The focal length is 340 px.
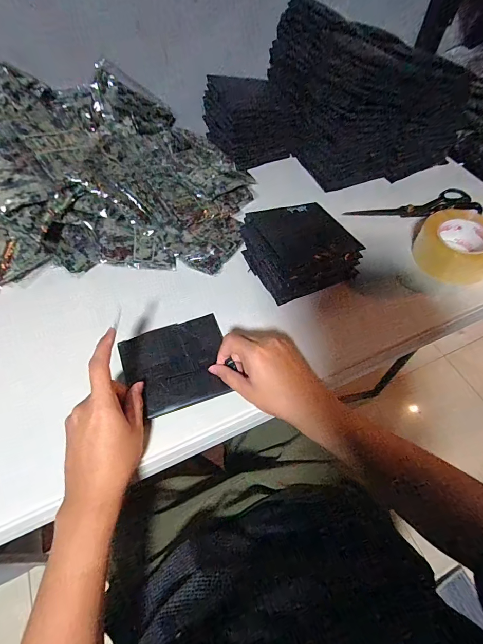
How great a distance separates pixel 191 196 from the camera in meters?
0.580

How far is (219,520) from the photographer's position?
17.57 inches

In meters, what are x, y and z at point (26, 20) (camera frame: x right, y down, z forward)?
(-0.326, -0.456, 0.513)

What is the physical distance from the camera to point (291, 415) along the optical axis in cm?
38.9

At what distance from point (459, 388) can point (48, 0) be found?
4.981ft

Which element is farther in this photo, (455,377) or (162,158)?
(455,377)

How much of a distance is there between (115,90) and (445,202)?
2.129 feet

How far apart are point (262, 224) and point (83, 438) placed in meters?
0.363

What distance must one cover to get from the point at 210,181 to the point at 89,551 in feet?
1.821

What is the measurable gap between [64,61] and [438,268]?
2.298 feet

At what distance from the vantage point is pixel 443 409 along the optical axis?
131.7cm

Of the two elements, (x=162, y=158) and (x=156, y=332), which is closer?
(x=156, y=332)

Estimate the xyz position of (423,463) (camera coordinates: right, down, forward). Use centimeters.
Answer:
(21.9, 17.1, 40.8)

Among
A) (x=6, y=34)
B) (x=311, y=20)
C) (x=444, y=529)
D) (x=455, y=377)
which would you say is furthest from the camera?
(x=455, y=377)

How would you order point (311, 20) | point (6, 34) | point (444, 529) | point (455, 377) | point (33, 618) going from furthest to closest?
point (455, 377), point (311, 20), point (6, 34), point (444, 529), point (33, 618)

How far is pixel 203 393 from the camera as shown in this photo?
0.428 m

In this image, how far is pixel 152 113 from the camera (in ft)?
2.150

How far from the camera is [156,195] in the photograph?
1.866 feet

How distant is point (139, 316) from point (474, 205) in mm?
636

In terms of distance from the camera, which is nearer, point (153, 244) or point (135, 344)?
point (135, 344)

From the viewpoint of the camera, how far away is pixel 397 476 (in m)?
0.421

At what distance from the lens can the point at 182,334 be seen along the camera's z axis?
477 millimetres

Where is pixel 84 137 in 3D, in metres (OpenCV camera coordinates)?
(-0.260, -0.306, 0.560)
